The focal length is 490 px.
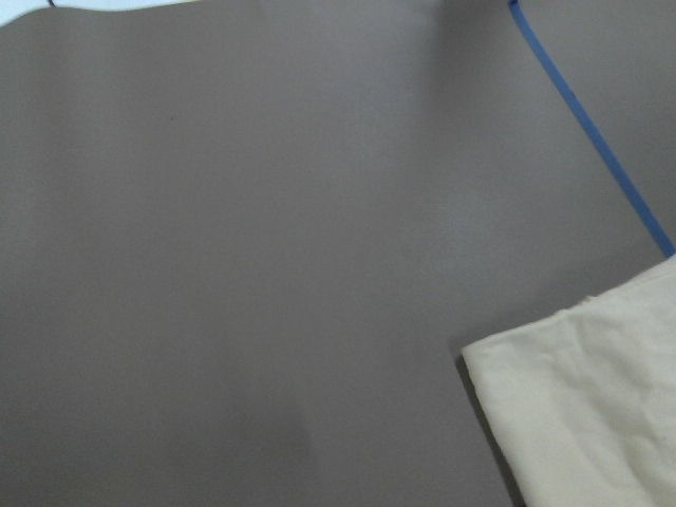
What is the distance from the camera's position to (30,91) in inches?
12.93

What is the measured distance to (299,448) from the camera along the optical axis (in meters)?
0.239

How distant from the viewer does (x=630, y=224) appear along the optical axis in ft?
1.020

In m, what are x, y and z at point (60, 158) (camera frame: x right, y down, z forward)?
(-0.173, -0.061, 0.306)

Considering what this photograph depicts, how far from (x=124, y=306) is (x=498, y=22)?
34.6 centimetres

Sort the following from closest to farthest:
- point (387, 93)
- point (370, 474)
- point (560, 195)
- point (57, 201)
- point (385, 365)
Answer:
point (370, 474), point (385, 365), point (57, 201), point (560, 195), point (387, 93)

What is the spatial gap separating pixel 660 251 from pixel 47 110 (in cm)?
40.3

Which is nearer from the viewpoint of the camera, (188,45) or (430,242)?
(430,242)

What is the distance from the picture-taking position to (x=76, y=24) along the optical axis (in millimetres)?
359

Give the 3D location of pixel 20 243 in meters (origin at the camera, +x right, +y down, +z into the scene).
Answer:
(-0.181, -0.007, 0.278)

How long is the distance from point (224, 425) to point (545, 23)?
14.97 inches

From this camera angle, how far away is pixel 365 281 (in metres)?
0.282

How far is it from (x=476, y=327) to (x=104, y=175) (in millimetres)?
240

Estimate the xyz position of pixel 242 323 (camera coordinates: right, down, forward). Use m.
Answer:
(-0.052, 0.036, 0.266)

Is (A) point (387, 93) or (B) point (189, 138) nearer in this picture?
(B) point (189, 138)

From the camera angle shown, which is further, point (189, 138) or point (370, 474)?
point (189, 138)

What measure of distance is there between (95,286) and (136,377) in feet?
0.191

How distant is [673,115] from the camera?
356 mm

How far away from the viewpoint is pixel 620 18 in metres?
0.402

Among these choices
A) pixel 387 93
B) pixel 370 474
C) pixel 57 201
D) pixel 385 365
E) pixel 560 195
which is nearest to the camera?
pixel 370 474

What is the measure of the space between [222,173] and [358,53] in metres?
0.143

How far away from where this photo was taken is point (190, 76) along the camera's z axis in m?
0.343

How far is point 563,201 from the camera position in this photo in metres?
0.316
